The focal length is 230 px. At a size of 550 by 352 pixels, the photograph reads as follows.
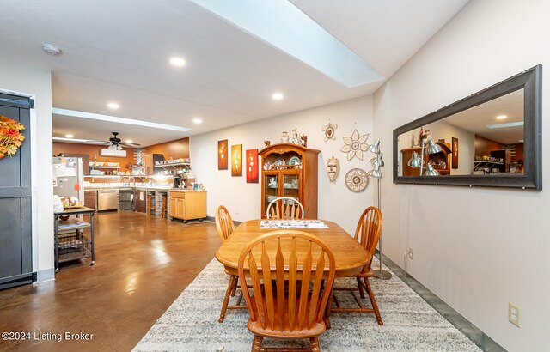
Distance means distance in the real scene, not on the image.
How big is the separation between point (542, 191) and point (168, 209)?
7236 millimetres

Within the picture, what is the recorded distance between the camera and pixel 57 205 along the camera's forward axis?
3.01 metres

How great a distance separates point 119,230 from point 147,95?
3362 millimetres

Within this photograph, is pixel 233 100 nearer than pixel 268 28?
No

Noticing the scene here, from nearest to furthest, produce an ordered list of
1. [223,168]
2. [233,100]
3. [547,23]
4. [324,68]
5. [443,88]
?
[547,23] → [443,88] → [324,68] → [233,100] → [223,168]

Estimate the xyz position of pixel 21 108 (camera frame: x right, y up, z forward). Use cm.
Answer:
(-281, 75, 257)

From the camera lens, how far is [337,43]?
323 cm

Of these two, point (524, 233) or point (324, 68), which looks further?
point (324, 68)

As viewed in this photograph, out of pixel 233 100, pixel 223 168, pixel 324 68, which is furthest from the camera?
pixel 223 168

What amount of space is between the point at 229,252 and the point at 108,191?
860 centimetres

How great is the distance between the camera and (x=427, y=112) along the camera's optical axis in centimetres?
231

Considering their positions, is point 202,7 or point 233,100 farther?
point 233,100

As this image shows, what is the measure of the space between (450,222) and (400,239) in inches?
37.3

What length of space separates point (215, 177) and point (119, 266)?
138 inches

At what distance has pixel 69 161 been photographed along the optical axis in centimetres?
454

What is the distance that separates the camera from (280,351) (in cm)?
135

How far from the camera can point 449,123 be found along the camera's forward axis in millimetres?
2002

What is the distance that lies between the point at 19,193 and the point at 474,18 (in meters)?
4.63

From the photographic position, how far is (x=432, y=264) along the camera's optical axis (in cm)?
224

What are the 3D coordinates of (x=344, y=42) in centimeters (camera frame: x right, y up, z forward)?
(70, 136, 236)

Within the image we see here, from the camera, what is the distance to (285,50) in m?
2.44

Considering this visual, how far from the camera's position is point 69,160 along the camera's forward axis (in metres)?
4.56

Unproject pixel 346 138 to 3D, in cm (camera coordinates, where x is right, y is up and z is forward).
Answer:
(125, 65, 405)
